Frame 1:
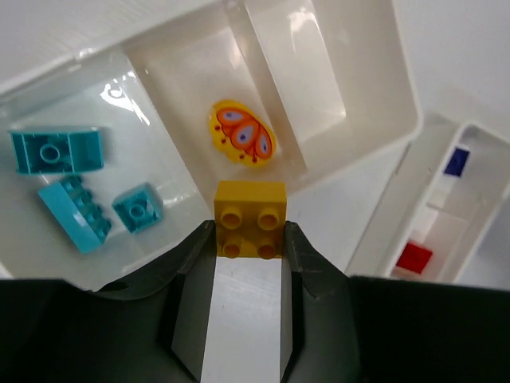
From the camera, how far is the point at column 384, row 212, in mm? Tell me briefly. Its depth is about 345 mm.
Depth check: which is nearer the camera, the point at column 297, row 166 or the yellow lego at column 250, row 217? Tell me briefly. The yellow lego at column 250, row 217 is nearer.
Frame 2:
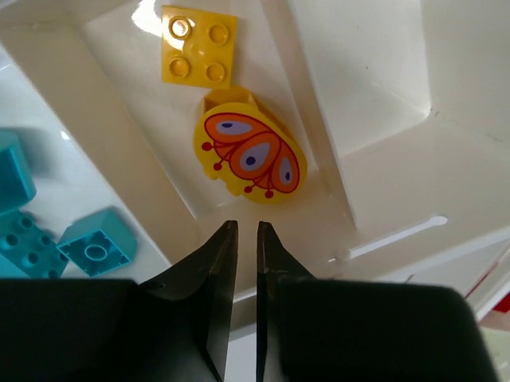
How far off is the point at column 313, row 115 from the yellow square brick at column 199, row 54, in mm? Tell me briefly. 65 mm
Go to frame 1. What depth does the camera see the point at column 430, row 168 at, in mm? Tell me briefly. Depth: 303 mm.
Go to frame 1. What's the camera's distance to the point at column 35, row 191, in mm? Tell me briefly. I'd say 263 mm.
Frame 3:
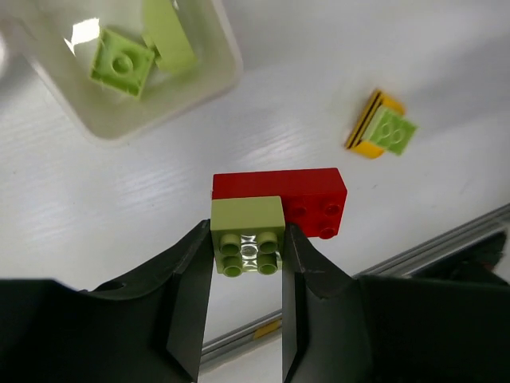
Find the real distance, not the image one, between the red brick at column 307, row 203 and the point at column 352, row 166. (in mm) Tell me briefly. Best guess: 199 mm.
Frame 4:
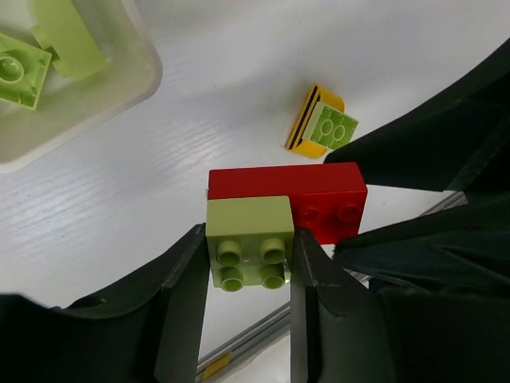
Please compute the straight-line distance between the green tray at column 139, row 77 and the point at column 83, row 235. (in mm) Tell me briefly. approx 132 mm
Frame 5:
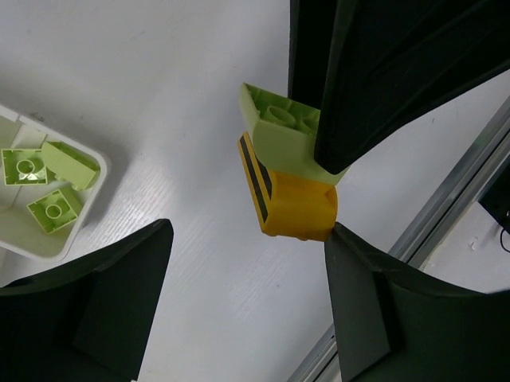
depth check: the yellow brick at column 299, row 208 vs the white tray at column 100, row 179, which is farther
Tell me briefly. The white tray is further.
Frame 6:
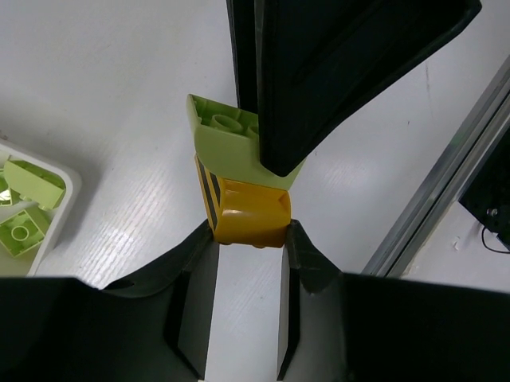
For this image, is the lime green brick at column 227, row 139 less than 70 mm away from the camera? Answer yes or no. no
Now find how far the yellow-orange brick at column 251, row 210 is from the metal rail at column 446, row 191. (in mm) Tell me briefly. That's roughly 342 mm.
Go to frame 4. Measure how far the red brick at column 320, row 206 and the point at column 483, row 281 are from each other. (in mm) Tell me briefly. About 70 mm.
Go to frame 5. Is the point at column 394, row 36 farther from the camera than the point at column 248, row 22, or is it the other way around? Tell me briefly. The point at column 248, row 22, it's more distant.
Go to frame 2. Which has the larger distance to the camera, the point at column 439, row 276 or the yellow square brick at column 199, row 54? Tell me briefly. The point at column 439, row 276, it's more distant.
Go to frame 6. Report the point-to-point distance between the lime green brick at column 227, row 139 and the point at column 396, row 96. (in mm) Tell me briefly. Approximately 298 mm.
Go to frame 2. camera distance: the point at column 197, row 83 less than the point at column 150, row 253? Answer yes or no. yes
